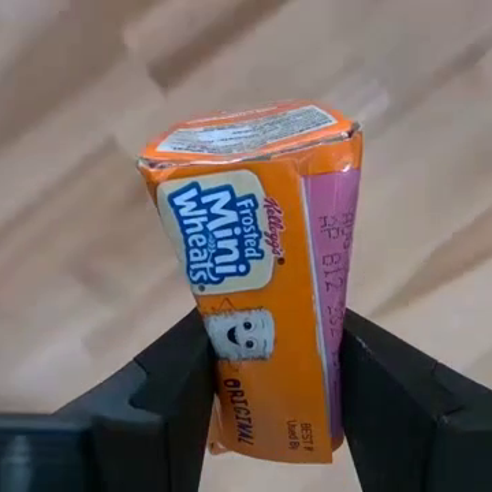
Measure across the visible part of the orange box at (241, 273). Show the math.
True size ≈ 7.3 cm
Opposite edges: (230, 449), (253, 109)
Apparent size = √((253 - 230)² + (449 - 109)²) = 341 px
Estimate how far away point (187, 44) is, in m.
0.268
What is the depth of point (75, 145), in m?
0.272
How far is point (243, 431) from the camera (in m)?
0.091
